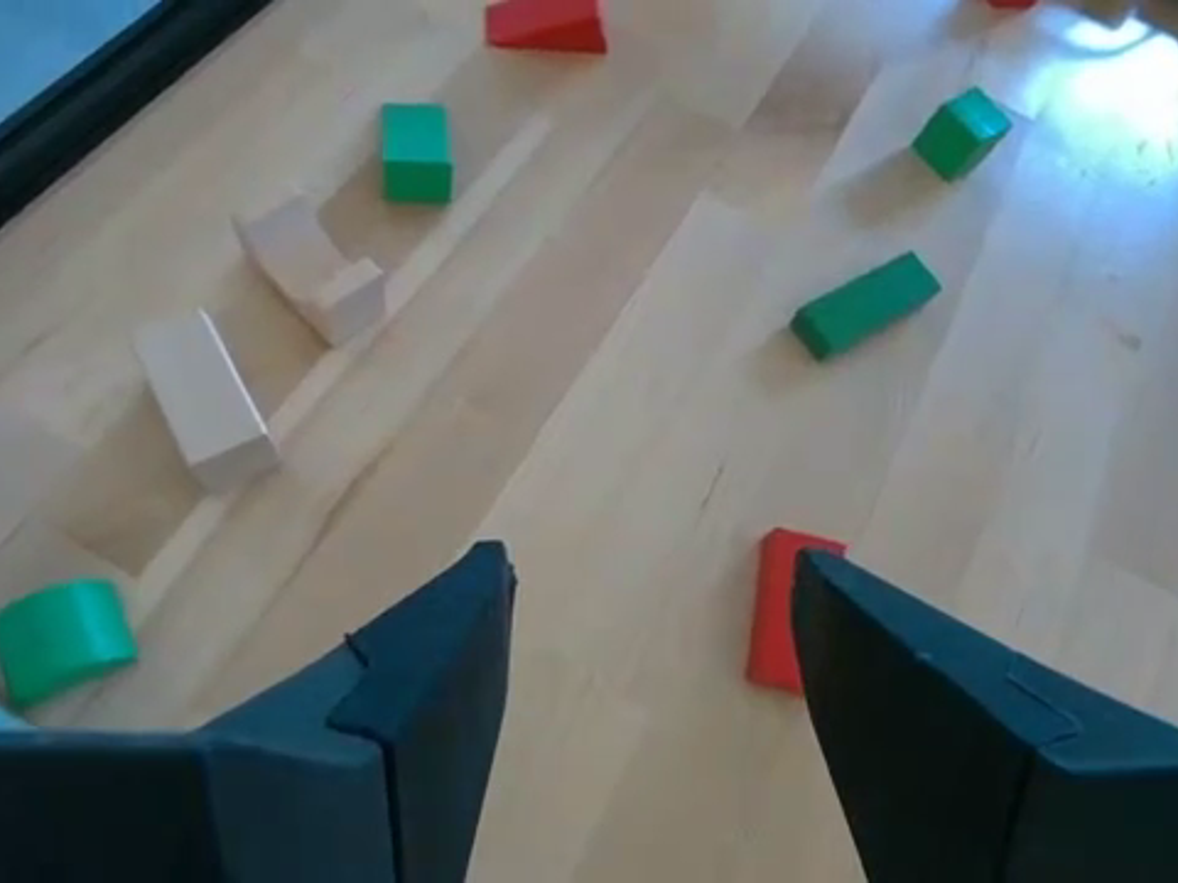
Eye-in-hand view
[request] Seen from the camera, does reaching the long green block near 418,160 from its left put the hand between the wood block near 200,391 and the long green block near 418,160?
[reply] Yes
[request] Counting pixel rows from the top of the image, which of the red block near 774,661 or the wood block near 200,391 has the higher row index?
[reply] The red block
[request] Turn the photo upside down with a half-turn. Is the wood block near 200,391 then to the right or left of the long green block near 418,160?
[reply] Right
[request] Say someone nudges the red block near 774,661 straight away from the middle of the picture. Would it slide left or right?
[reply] Right
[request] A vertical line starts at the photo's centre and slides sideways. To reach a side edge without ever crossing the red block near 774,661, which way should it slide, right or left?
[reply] Left
